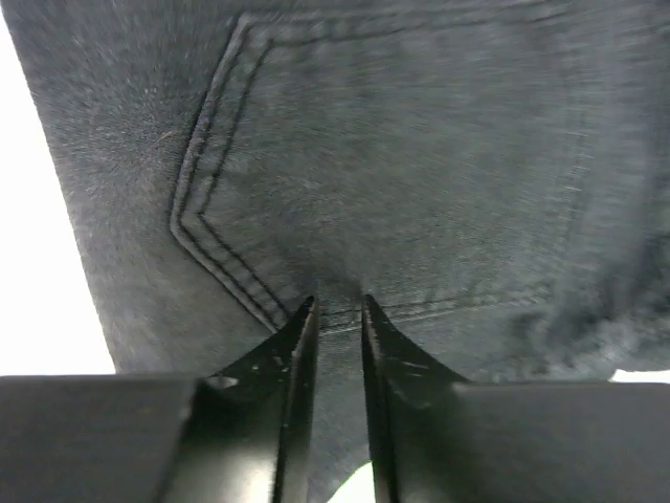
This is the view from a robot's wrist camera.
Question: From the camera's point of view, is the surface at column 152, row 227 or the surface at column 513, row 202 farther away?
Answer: Between the surface at column 152, row 227 and the surface at column 513, row 202, the one that lies farther from the camera is the surface at column 513, row 202.

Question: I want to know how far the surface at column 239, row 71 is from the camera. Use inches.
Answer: The surface at column 239, row 71 appears at a camera distance of 4.5 in.

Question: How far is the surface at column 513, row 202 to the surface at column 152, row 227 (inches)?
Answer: The distance of the surface at column 513, row 202 from the surface at column 152, row 227 is about 5.2 in.

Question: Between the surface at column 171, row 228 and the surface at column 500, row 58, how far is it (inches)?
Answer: Going straight from the surface at column 500, row 58 to the surface at column 171, row 228 covers 4.7 in.

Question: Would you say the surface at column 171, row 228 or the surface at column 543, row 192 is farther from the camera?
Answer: When the surface at column 171, row 228 and the surface at column 543, row 192 are compared by camera distance, the farther is the surface at column 543, row 192.

